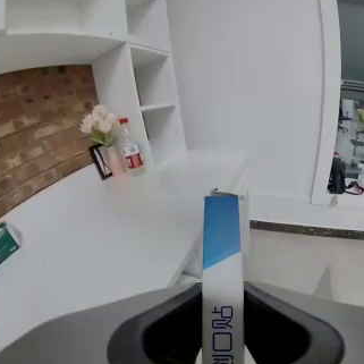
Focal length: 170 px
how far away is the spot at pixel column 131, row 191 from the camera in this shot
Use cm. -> About 60.2cm
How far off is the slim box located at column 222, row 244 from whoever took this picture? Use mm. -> About 91mm
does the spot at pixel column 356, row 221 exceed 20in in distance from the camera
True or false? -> True
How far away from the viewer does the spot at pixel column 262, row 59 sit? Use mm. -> About 803mm
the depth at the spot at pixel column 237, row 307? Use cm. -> About 7.5cm
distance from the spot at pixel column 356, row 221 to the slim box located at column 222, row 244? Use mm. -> About 1448mm
